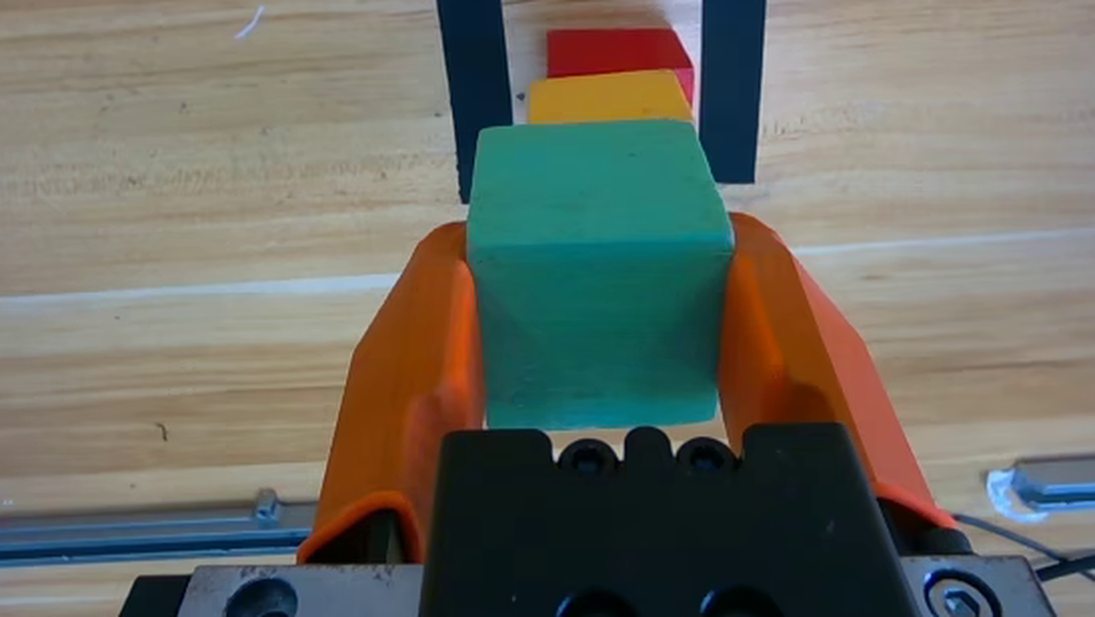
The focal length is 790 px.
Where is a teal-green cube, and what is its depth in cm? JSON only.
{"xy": [597, 227], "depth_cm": 12.2}
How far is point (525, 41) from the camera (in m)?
0.249
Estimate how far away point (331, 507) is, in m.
0.086
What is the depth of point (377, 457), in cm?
9.0
